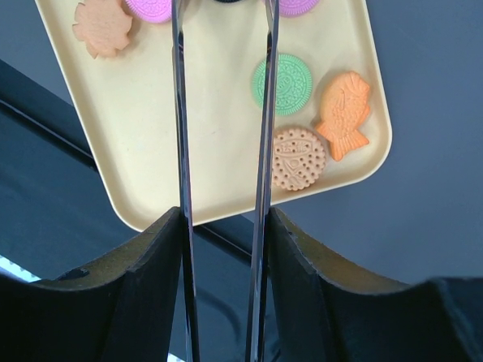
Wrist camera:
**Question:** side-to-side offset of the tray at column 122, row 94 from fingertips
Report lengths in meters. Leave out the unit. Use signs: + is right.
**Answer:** -0.082

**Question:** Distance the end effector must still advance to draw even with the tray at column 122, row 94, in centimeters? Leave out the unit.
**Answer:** 12.3

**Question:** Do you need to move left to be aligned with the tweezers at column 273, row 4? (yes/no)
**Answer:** no

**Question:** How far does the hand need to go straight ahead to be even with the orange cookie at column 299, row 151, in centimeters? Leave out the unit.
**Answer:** 8.2

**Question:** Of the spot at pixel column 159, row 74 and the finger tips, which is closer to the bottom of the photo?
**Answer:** the finger tips

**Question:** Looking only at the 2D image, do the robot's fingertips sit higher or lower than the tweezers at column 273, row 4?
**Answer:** lower

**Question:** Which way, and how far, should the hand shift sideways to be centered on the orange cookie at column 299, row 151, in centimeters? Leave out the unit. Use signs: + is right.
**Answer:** +5.3

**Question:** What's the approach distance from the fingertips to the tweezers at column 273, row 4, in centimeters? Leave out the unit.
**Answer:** 15.1

